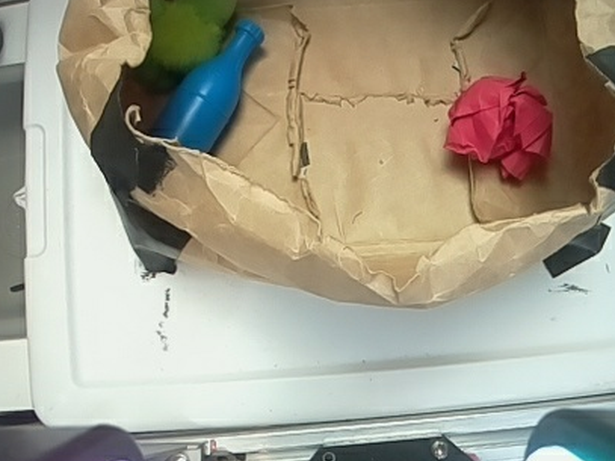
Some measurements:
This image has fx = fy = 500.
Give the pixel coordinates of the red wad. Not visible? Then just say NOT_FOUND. (500, 123)
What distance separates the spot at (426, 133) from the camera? approx. 30.3 cm
